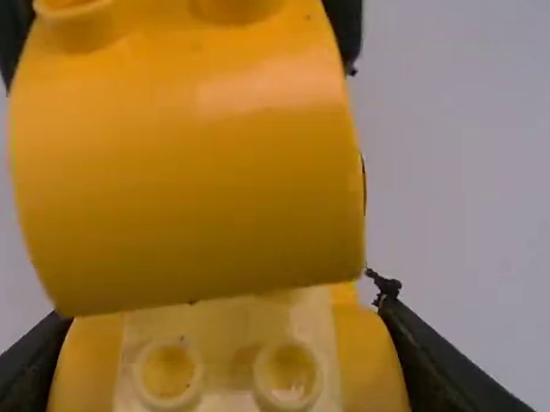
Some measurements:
(1) Calculate the gripper-frame translation, excluding approach, that aligns the gripper with the yellow curved block @ (184, 154).
Solution: 4 millimeters to the left and 54 millimeters up
(2) How far away does the yellow curved block @ (184, 154) sit from the point where this was shot?
Solution: 43 millimeters
